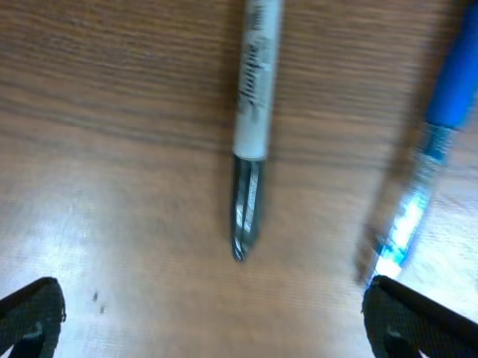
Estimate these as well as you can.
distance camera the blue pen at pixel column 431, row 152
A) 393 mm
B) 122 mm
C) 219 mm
B) 122 mm
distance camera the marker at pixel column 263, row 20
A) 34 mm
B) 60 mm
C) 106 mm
C) 106 mm
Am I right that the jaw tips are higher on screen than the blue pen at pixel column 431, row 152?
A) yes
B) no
B) no
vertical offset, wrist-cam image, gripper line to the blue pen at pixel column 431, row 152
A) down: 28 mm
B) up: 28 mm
B) up: 28 mm
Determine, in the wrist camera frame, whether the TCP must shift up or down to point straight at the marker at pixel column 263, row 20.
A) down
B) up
B) up
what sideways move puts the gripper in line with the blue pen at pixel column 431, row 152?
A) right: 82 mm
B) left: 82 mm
A) right: 82 mm
